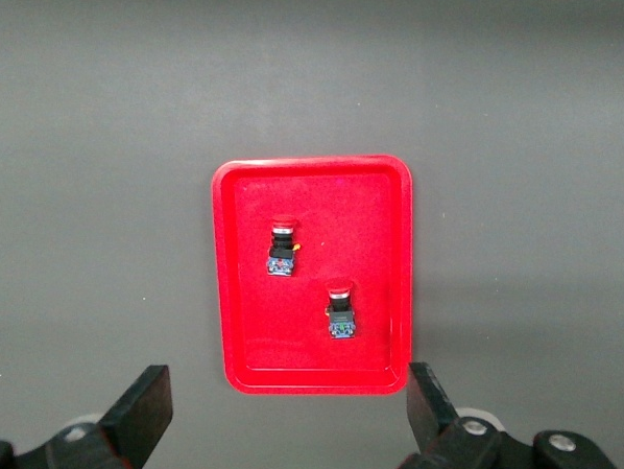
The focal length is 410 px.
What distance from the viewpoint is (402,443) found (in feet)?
1.99

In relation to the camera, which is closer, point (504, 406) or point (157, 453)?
point (504, 406)

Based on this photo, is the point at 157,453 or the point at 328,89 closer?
the point at 328,89

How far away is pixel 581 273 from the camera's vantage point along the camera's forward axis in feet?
1.80

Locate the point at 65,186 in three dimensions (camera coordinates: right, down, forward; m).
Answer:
(-0.358, -0.070, 0.586)

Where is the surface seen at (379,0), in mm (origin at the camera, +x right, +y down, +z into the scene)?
(87, -301, 519)

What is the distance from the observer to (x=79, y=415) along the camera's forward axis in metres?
0.64

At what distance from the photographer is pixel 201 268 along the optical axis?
1.931 ft

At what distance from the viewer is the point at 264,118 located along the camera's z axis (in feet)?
1.81

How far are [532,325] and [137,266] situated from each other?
1.891 ft

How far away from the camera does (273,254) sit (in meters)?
0.55

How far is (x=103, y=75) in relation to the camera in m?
0.56

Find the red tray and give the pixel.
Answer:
[236, 202]

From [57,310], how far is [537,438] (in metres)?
0.69

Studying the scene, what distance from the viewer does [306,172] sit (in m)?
0.55

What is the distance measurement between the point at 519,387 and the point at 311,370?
303mm

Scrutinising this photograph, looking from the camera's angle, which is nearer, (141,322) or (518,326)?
(518,326)

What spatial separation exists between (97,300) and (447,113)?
22.45 inches
